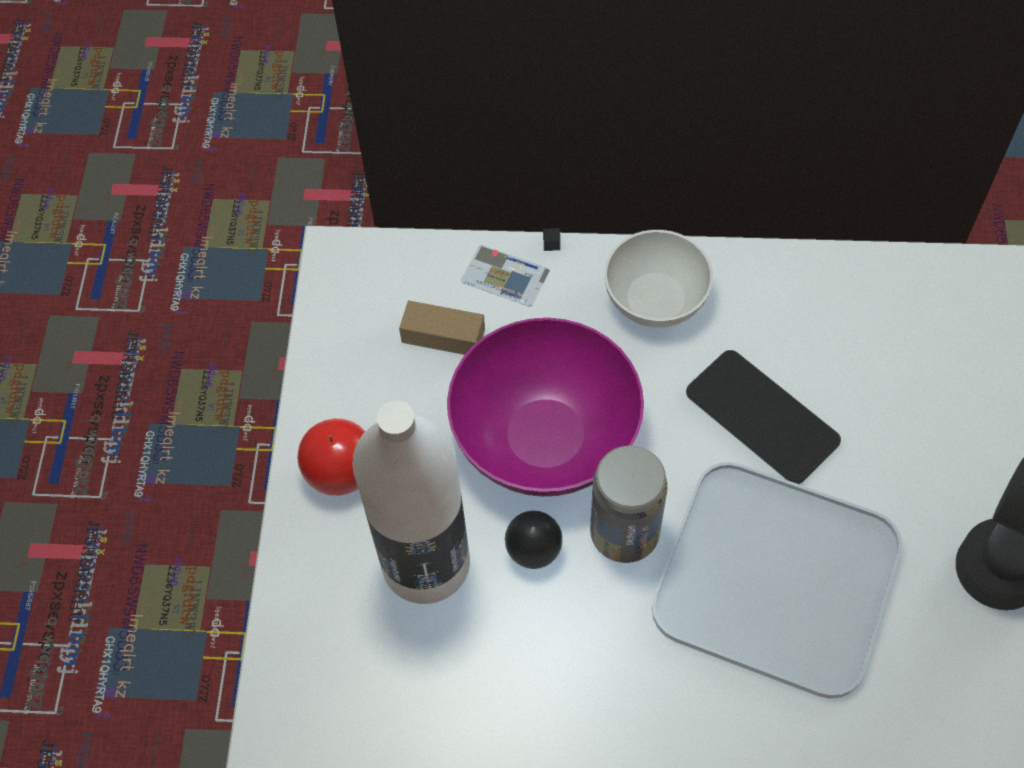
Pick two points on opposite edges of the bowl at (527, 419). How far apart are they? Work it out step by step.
Actual size ~ 19.0 cm
Edge pixels: (478, 469), (609, 338)
Size in pixels = sqrt((609 - 478)**2 + (469 - 338)**2) = 185 px
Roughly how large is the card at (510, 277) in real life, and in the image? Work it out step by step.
Actual size ~ 8.5 cm
Edge pixels: (470, 263), (540, 288)
Size in pixels = sqrt((540 - 470)**2 + (288 - 263)**2) = 74 px
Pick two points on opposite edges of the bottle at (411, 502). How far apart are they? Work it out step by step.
Actual size ~ 8.4 cm
Edge pixels: (364, 509), (461, 495)
Size in pixels = sqrt((461 - 364)**2 + (509 - 495)**2) = 98 px
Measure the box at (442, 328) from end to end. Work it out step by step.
Actual size ~ 8.7 cm
Edge pixels: (402, 321), (482, 336)
Size in pixels = sqrt((482 - 402)**2 + (336 - 321)**2) = 81 px
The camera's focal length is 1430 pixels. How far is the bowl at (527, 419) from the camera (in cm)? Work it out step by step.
Distance = focal length * actual size / size in pixels = 1430 * 19.0 / 185 = 146.9 cm
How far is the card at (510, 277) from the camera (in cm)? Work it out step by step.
Distance = focal length * actual size / size in pixels = 1430 * 8.5 / 74 = 164.3 cm
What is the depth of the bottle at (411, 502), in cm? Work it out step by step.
Distance = focal length * actual size / size in pixels = 1430 * 8.4 / 98 = 122.6 cm
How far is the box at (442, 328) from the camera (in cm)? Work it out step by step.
Distance = focal length * actual size / size in pixels = 1430 * 8.7 / 81 = 153.6 cm
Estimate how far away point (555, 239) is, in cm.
157.4
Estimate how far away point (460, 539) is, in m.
1.319
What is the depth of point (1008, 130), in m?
1.943
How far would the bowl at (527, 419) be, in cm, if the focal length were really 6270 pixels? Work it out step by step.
Distance = focal length * actual size / size in pixels = 6270 * 19.0 / 185 = 643.9 cm
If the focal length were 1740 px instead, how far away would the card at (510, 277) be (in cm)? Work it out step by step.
Distance = focal length * actual size / size in pixels = 1740 * 8.5 / 74 = 199.9 cm
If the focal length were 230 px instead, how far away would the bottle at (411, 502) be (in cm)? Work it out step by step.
Distance = focal length * actual size / size in pixels = 230 * 8.4 / 98 = 19.7 cm
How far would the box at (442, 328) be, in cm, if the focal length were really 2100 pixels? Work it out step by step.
Distance = focal length * actual size / size in pixels = 2100 * 8.7 / 81 = 225.6 cm
